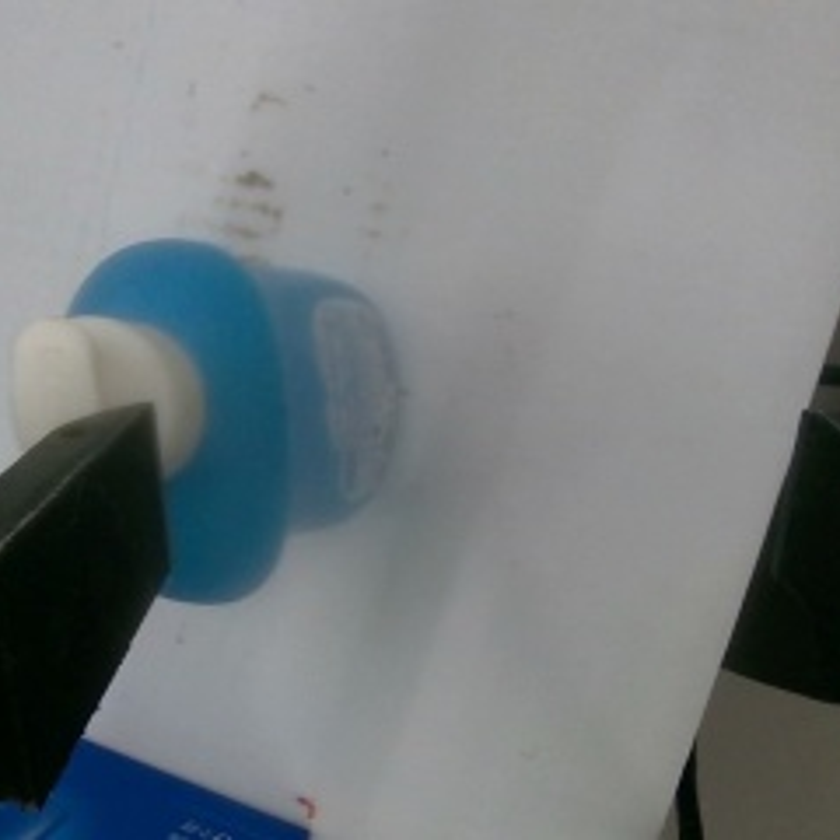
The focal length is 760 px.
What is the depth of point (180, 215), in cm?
32.6
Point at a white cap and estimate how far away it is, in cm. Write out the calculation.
Pixel: (92, 362)
Endpoints: (17, 372), (206, 410)
Span in the image = sqrt((206 - 17)^2 + (410 - 372)^2) = 193 px
Actual span ≈ 3.3 cm
Distance from the camera = focal length * actual span / span in the image = 760 * 3.3 / 193 = 13.0 cm
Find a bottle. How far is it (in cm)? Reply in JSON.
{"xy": [250, 344], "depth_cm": 15.8}
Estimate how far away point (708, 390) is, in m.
0.297
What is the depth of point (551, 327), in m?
0.304
